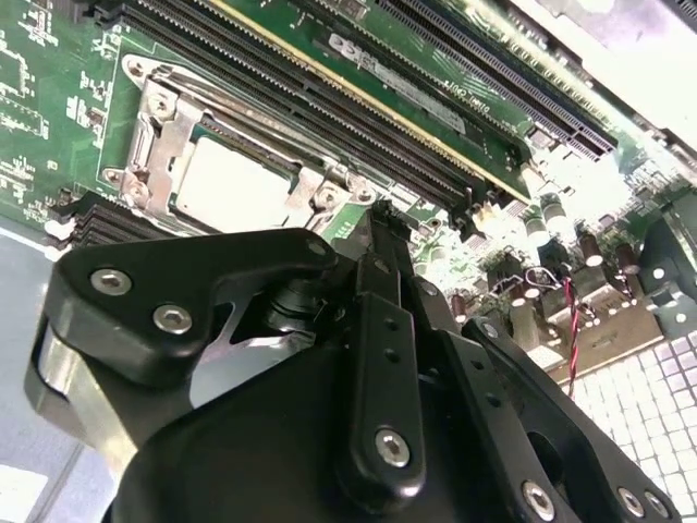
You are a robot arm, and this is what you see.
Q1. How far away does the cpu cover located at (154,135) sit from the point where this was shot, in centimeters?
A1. Depth: 16.2 centimeters.

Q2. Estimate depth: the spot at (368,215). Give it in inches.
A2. 6.2 inches or so.

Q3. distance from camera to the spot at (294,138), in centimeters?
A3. Around 15.8 centimeters.

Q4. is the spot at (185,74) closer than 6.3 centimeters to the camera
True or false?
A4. false

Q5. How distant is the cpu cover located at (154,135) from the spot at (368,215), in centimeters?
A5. Around 8.7 centimeters.

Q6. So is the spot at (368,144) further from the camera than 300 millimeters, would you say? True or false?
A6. false

